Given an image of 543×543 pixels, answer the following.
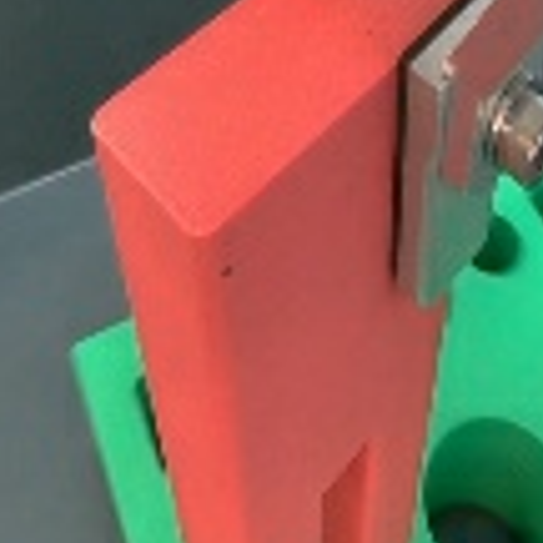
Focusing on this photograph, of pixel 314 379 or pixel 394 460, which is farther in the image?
pixel 394 460

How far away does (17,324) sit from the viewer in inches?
14.30

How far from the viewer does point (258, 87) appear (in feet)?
0.371

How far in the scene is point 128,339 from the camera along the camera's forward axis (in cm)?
29.6

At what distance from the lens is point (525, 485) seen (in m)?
0.289

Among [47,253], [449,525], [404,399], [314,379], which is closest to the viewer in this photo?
[314,379]

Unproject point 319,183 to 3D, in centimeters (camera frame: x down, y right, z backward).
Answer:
(-0.9, 0.7, -11.3)

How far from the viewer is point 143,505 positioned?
26.2 cm

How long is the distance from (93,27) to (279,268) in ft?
0.990

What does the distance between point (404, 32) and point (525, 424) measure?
0.619 ft

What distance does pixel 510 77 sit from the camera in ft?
0.361

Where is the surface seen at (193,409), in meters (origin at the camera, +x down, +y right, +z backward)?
(0.017, -0.012, -0.128)

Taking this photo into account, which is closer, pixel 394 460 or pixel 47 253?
pixel 394 460

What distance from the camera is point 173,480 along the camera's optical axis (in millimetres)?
155

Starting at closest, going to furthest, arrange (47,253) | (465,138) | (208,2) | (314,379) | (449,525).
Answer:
1. (465,138)
2. (314,379)
3. (449,525)
4. (47,253)
5. (208,2)

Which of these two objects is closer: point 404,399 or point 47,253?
point 404,399

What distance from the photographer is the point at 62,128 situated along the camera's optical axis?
1.331 feet

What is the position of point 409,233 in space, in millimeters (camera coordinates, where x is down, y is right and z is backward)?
(-5, 23, -130)

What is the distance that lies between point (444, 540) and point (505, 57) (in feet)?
0.735

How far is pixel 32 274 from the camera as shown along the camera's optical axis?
378mm

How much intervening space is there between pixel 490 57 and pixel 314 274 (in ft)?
0.116

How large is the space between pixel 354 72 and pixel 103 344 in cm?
20.0
